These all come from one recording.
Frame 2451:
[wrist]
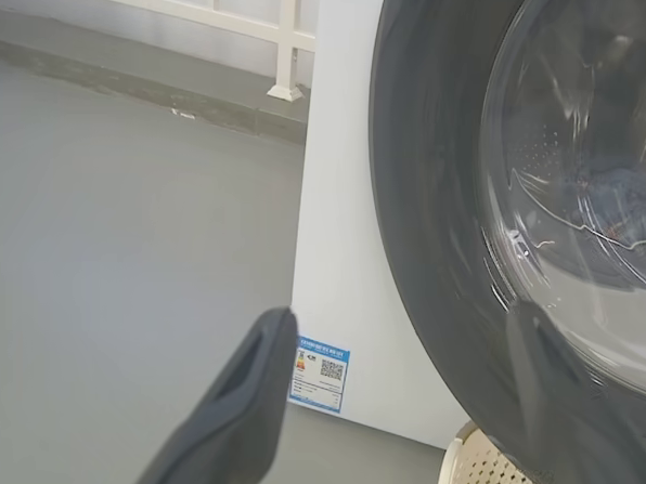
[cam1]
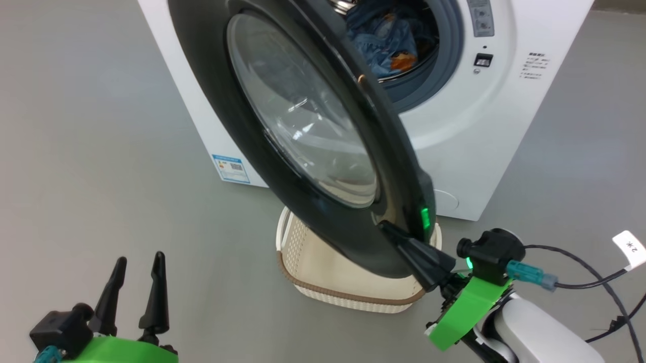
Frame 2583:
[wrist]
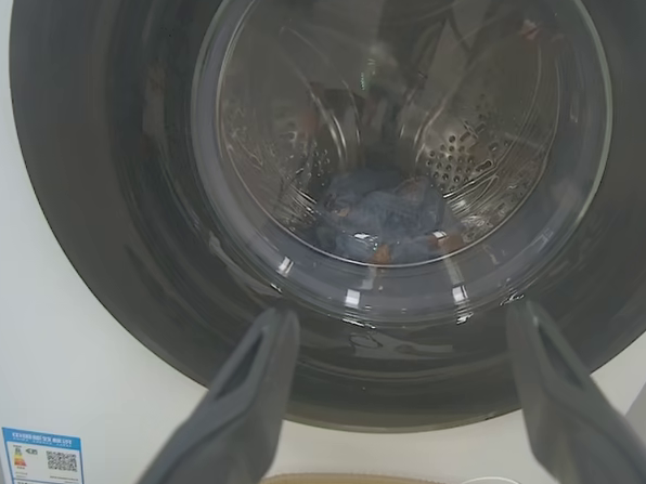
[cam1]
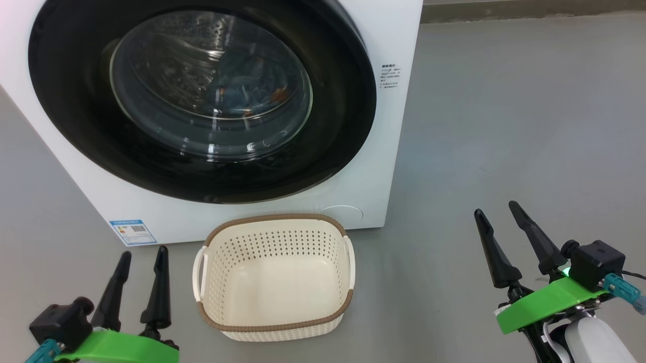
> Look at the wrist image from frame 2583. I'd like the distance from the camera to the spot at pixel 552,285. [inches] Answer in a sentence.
Along the camera's viewing axis, the spot at pixel 552,285 is 15.1 inches out.
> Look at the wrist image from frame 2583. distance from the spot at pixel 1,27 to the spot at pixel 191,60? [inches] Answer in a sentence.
The distance from the spot at pixel 1,27 to the spot at pixel 191,60 is 4.3 inches.
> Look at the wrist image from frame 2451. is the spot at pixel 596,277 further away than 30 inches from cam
No
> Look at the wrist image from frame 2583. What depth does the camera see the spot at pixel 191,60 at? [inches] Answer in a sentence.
Seen from the camera, the spot at pixel 191,60 lies at a depth of 13.3 inches.
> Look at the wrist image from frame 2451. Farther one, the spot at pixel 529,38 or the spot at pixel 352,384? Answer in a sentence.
Of the spot at pixel 529,38 and the spot at pixel 352,384, the one farther from the camera is the spot at pixel 352,384.
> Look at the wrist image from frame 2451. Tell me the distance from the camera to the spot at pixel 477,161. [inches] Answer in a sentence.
The distance from the camera to the spot at pixel 477,161 is 16.3 inches.
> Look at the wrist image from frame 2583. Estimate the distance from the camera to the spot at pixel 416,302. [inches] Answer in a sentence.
The picture puts the spot at pixel 416,302 at a depth of 16.6 inches.
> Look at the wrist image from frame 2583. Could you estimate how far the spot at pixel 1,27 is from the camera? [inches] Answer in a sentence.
The range from the camera to the spot at pixel 1,27 is 13.2 inches.
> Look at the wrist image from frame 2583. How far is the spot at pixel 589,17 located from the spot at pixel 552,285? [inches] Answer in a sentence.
The distance separating the spot at pixel 589,17 and the spot at pixel 552,285 is roughly 7.6 inches.
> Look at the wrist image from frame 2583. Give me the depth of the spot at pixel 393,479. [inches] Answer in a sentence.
The depth of the spot at pixel 393,479 is 19.3 inches.
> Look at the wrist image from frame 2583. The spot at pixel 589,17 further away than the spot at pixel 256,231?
No
